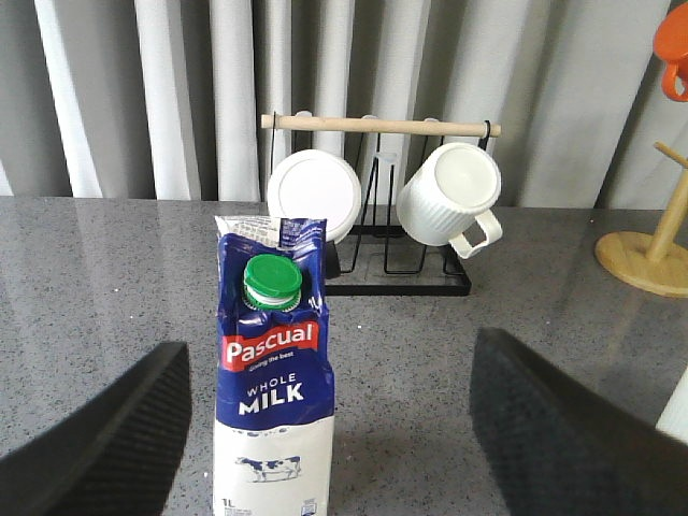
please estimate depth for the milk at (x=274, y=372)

about 28.2 cm

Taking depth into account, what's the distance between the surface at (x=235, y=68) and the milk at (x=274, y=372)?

about 43.9 cm

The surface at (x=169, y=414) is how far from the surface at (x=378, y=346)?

about 42.2 cm

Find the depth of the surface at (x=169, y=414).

about 9.5 cm

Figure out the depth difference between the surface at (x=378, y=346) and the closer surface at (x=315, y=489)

about 16.9 cm

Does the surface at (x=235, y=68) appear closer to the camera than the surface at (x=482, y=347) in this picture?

no

